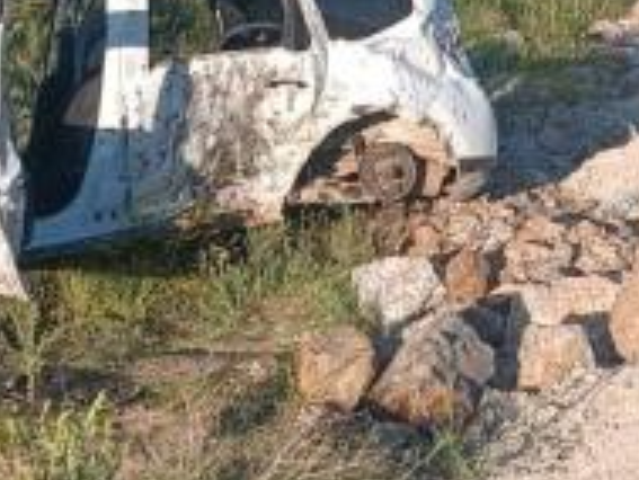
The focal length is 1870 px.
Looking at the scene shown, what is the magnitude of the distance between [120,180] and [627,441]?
3.01 m

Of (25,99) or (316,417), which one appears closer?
(316,417)

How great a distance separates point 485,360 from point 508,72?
27.6 ft

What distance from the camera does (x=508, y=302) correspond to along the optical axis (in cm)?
910

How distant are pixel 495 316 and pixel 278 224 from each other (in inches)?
54.3

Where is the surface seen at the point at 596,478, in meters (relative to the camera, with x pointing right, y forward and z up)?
(1.02, 6.82, -0.87)

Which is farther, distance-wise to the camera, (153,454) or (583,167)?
(583,167)

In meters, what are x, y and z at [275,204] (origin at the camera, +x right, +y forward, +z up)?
(-0.22, 9.56, 0.18)

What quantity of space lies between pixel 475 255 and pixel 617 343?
1099mm

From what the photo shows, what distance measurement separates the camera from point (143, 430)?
7.55 meters

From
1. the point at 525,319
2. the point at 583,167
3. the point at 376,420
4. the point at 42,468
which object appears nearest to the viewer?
the point at 42,468

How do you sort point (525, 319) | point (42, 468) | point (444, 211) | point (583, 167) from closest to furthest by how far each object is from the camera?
point (42, 468) < point (525, 319) < point (444, 211) < point (583, 167)

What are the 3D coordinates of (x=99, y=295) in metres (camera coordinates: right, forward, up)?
(-1.04, 9.08, -0.26)

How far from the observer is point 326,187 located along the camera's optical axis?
980cm

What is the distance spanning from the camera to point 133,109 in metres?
8.90

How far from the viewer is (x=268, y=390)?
789 centimetres

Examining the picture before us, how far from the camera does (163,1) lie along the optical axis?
1188 cm

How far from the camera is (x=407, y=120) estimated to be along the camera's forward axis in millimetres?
9845

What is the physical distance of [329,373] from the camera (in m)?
7.63

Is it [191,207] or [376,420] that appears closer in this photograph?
[376,420]

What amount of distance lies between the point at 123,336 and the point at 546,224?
2.55 m

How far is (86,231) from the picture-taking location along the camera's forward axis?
29.1ft

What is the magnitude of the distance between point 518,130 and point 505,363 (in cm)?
567
